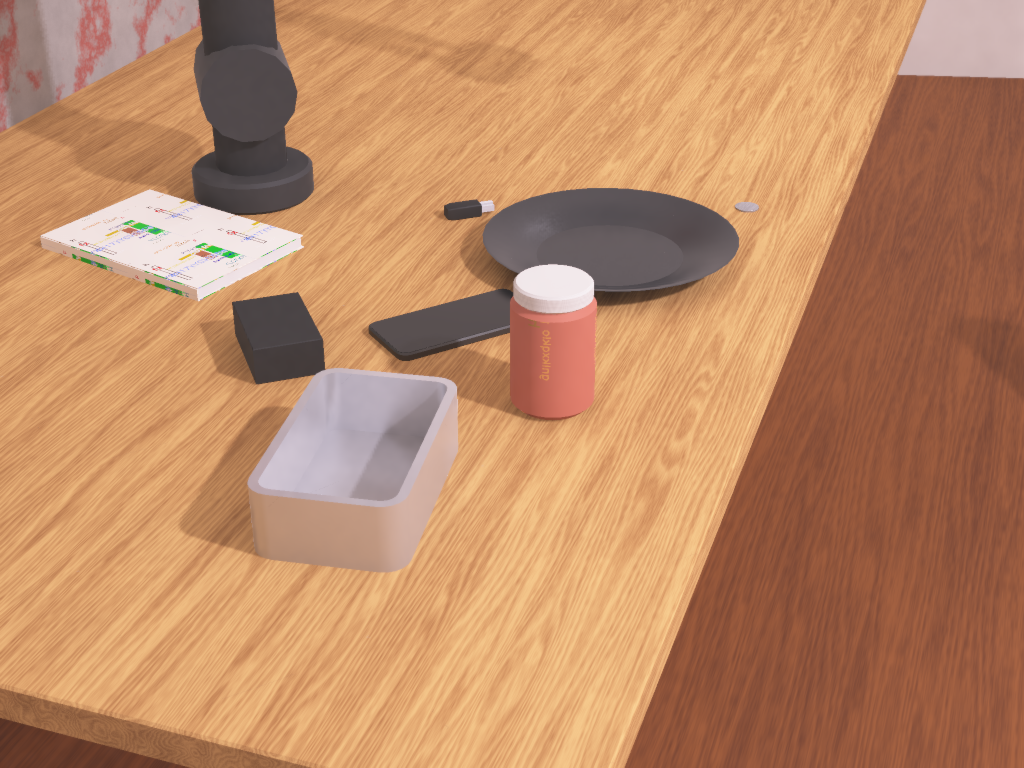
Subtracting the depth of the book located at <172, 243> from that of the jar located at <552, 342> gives -0.32 metres.
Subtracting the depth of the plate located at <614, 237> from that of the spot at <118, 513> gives -0.43 metres.
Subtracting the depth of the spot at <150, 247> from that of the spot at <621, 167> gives 0.22 metres.
